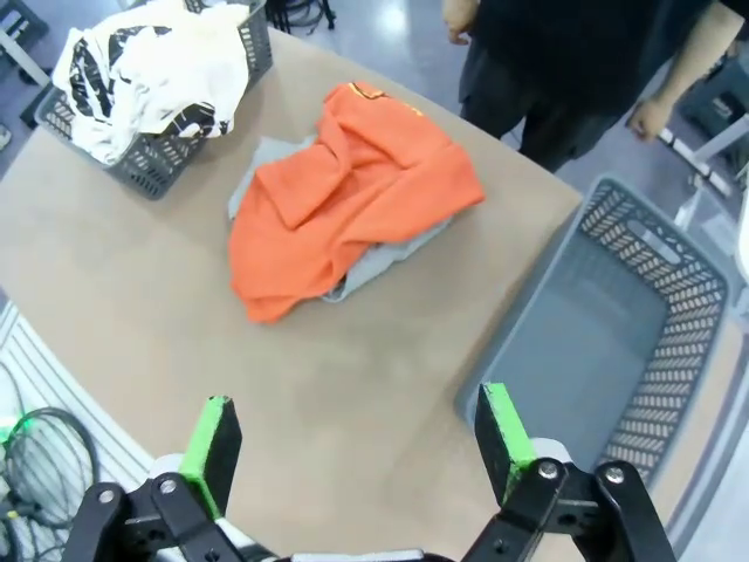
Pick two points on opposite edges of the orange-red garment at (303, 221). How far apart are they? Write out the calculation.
True size ~ 29.1 cm
Endpoints: (231, 275), (436, 124)
Size in pixels = sqrt((436 - 231)**2 + (275 - 124)**2) = 255 px
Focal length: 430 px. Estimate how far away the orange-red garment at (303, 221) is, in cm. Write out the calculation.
Distance from the camera = focal length * true size / size in pixels = 430 * 29.1 / 255 = 49.1 cm
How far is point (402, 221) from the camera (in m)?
0.421
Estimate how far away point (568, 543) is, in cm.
43.5
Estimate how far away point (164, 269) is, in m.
0.501
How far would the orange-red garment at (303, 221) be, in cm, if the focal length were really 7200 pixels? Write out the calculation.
Distance from the camera = focal length * true size / size in pixels = 7200 * 29.1 / 255 = 821.6 cm
